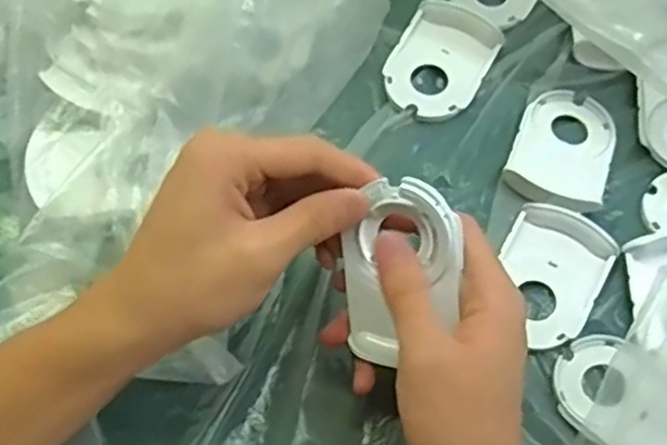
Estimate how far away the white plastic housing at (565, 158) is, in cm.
42.6
